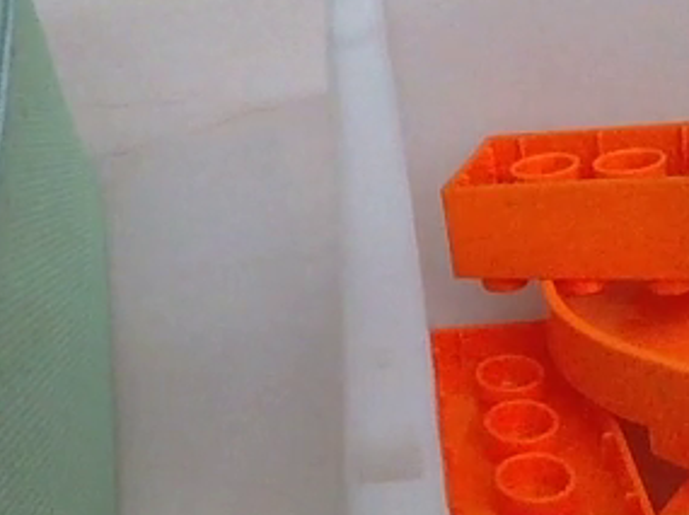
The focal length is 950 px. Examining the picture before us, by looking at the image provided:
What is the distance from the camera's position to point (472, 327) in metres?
0.182

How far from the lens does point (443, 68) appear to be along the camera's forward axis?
0.195 m

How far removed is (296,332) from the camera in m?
0.221

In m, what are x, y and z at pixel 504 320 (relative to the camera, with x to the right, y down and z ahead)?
(0.033, 0.013, 0.198)

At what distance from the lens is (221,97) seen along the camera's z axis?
302 mm

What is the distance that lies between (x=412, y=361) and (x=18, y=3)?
11.9 centimetres

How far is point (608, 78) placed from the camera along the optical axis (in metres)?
0.199

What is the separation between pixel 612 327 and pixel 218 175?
0.449ft

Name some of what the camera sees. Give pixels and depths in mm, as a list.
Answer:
- white tray (383, 400): 103 mm
- orange legos (673, 494): 152 mm

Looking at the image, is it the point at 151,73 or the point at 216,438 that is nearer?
the point at 216,438

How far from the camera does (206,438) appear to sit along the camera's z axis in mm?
199

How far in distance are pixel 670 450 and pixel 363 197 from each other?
2.55 inches

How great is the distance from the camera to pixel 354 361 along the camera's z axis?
4.22 inches

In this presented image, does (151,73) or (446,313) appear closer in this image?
(446,313)

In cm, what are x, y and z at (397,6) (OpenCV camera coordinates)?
(1.0, -4.7, 18.6)

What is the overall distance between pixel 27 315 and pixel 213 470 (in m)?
0.061

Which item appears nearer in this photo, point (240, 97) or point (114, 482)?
point (114, 482)

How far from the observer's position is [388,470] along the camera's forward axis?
0.314 ft
